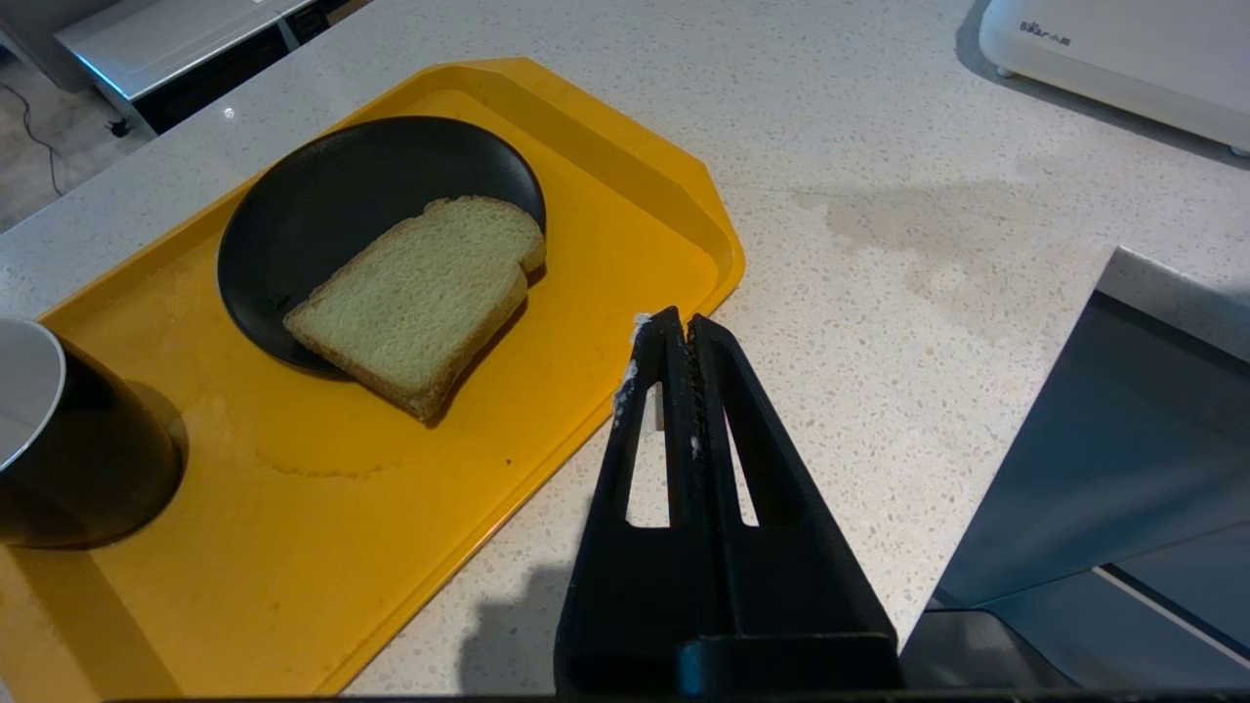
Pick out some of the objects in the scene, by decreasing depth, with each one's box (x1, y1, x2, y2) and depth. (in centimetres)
- white appliance: [55, 0, 344, 136], 136.3 cm
- black plate: [218, 116, 545, 375], 41.3 cm
- white appliance: [979, 0, 1250, 156], 40.7 cm
- bread slice: [283, 196, 545, 421], 34.1 cm
- yellow tray: [0, 59, 744, 703], 32.6 cm
- black mug: [0, 316, 183, 548], 27.3 cm

